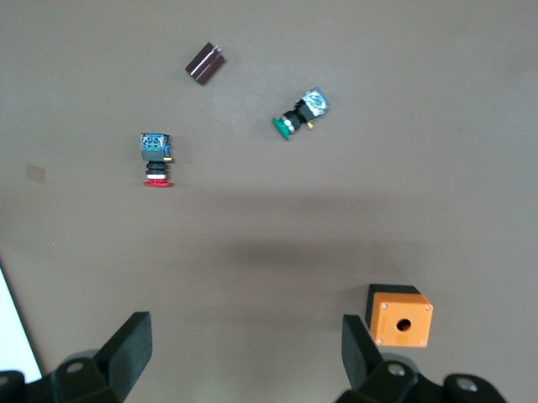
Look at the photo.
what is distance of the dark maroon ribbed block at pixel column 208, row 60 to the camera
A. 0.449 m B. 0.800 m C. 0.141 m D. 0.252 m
A. 0.449 m
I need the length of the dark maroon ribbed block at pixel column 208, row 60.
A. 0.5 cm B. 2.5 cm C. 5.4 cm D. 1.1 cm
C. 5.4 cm
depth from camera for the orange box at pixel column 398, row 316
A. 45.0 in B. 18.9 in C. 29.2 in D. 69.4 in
B. 18.9 in
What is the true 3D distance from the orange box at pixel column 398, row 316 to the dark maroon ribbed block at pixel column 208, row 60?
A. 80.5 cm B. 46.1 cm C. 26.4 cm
B. 46.1 cm
